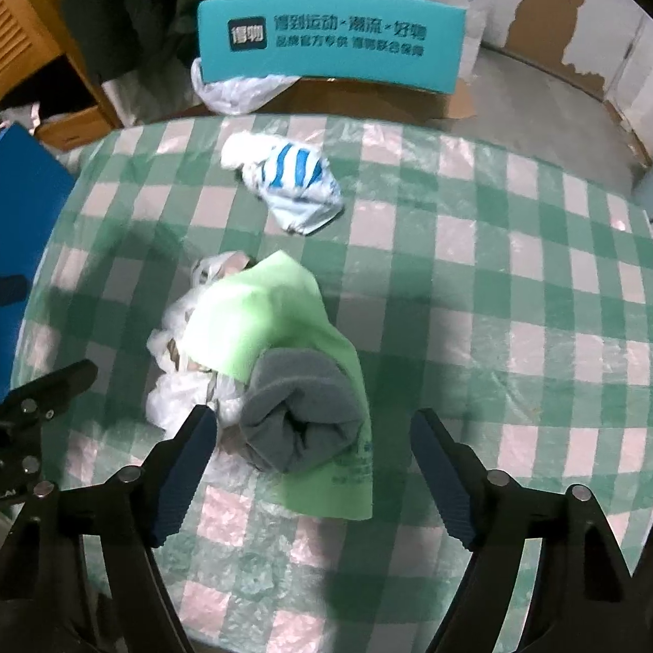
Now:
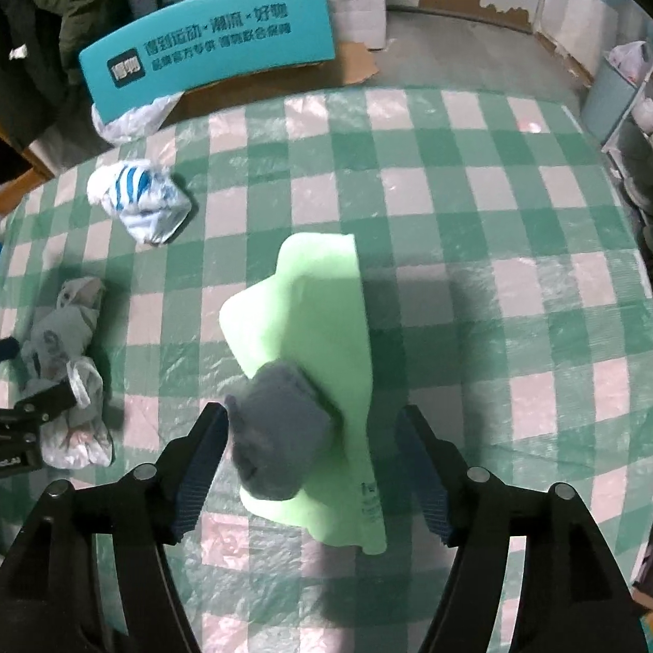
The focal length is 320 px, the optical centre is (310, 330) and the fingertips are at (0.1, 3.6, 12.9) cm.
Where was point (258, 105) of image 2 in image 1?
[414, 130]
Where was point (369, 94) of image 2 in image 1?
[510, 157]
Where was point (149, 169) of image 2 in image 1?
[320, 157]
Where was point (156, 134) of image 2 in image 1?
[297, 116]
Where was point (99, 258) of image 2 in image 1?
[213, 225]
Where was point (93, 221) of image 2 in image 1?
[208, 184]
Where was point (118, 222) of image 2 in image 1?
[251, 196]
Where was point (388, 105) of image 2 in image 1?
[522, 171]
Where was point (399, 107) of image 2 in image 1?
[530, 176]
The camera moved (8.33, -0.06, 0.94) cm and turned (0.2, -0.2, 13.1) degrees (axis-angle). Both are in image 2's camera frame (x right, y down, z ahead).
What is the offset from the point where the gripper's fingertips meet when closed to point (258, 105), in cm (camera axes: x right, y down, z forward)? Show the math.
Same point in image 1: (414, 130)
Lens distortion: too large to triangulate
Depth: about 19.3 cm
Right of the camera: about -3.9 cm
Down from the camera: about -16.8 cm
Offset = (right, down, depth) - fingertips = (-3.9, -16.8, 19.3) - (0.1, 3.6, 12.9) = (-4.0, -20.4, 6.4) cm
Is that point where the fingertips would close? no
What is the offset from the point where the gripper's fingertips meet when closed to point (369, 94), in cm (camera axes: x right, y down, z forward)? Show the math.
Same point in image 1: (510, 157)
Lens distortion: too large to triangulate
Depth: about 18.4 cm
Right of the camera: about 4.3 cm
Down from the camera: about -17.2 cm
Offset = (right, down, depth) - fingertips = (4.3, -17.2, 18.4) - (0.1, 3.6, 12.9) = (4.2, -20.8, 5.5) cm
Is that point where the fingertips would close? no
